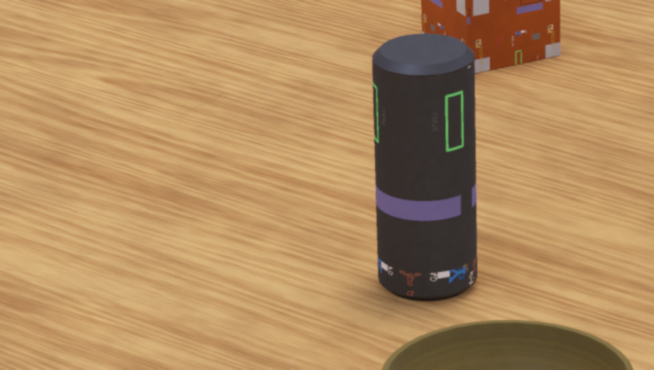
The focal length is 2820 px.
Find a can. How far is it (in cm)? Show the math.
Position in the image: (425, 166)
Opposite edges: (423, 33), (426, 300)
Size in the image = √((426 − 423)² + (300 − 33)²) = 267 px
True size ≈ 14.0 cm
Depth = focal length × true size ÷ size in the image = 2820 × 14.0 ÷ 267 = 147.9 cm
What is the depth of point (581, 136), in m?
1.683
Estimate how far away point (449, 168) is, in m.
1.454
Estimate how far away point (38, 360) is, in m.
1.439
